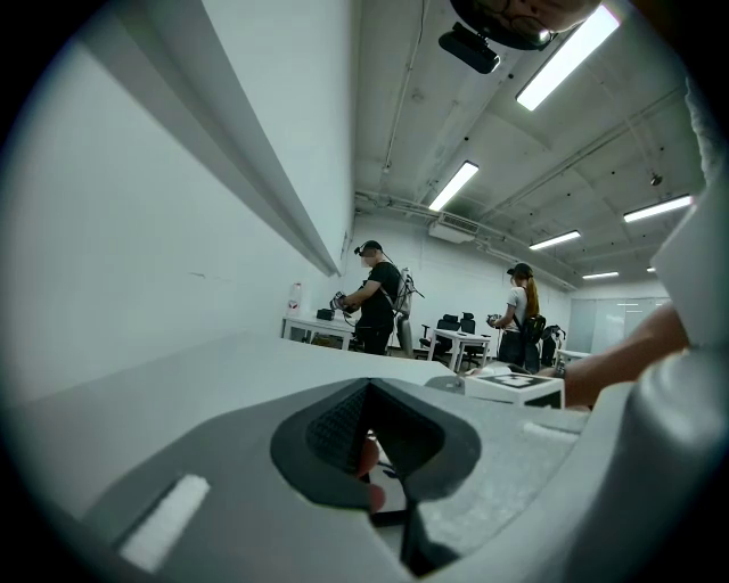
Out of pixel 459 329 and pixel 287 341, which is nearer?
pixel 287 341

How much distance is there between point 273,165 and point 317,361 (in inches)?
32.07

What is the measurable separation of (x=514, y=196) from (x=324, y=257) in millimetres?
3529

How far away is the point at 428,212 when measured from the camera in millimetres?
3346

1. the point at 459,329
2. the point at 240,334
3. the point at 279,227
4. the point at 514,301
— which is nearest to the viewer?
the point at 240,334

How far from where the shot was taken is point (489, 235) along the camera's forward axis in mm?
3525

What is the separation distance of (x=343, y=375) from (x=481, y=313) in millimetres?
4545

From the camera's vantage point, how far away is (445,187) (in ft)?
6.93

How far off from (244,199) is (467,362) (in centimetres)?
418.8

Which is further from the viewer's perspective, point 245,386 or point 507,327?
point 507,327

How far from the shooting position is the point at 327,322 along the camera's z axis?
1464 millimetres

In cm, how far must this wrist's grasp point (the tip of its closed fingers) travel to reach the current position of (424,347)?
384.1

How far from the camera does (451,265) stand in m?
3.92

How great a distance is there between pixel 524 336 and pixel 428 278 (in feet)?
9.04

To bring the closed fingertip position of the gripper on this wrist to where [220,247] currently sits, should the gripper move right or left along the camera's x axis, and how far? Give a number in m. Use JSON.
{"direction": "left", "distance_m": 0.586}

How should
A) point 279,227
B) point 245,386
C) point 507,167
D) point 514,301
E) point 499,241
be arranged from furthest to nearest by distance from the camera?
point 499,241, point 507,167, point 514,301, point 279,227, point 245,386

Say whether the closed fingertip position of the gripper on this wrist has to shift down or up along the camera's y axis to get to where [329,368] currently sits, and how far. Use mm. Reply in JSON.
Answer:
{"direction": "down", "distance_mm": 217}

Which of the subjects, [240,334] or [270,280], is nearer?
[240,334]

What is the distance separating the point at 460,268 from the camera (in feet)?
12.93

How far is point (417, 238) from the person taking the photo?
3873mm

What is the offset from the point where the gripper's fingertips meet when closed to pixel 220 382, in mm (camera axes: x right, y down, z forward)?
(-364, 164, 206)

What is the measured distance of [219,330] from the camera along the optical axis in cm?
58.4

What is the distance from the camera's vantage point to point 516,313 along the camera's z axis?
4.263 feet

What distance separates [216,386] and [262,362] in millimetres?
195

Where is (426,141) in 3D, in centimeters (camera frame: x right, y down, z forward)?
(81.6, -207.3, 184.3)

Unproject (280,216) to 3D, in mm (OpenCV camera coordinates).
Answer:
(-550, -486, 983)

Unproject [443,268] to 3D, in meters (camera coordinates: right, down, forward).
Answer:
(1.835, -0.589, 3.901)
